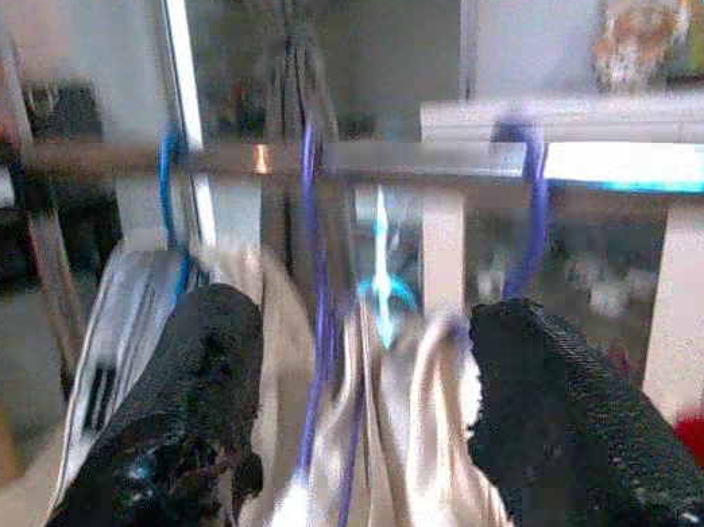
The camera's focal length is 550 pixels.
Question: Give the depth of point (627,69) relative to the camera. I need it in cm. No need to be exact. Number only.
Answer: 86

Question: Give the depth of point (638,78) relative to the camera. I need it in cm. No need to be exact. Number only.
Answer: 86

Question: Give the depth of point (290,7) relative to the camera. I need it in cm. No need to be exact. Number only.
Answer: 122

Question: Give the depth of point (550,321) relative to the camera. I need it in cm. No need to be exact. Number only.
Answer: 9

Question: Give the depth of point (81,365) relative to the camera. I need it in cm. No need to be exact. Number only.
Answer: 35

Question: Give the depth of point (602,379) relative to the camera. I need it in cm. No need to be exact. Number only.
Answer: 7

